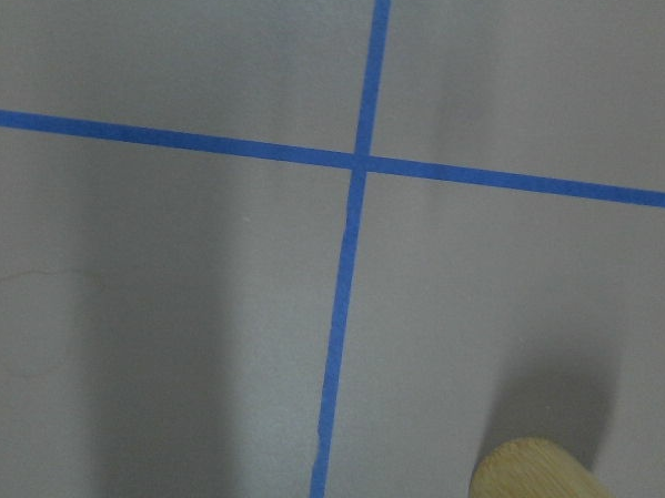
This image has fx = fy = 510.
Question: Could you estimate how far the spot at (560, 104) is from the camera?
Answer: 12.9 inches.

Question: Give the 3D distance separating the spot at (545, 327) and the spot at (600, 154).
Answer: 4.7 inches.

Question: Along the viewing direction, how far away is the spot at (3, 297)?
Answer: 12.8 inches.

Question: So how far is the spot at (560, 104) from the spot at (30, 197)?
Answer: 13.4 inches.

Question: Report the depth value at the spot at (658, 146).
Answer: 13.2 inches.

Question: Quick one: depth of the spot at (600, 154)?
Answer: 13.1 inches.

